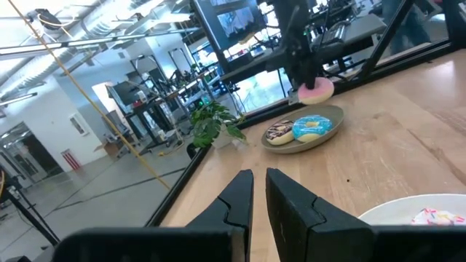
Query: If the grey plate at 330,112 were shoved to the left across the picture, would it head toward the middle or the edge? Return JSON.
Result: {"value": "the middle"}
Query: With 12 o'clock as straight ahead, which is closer to the direction of the pink-iced donut at 311,97 for a viewer at the camera looking where it looks: 3 o'clock or 9 o'clock? Return JSON.
Result: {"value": "3 o'clock"}
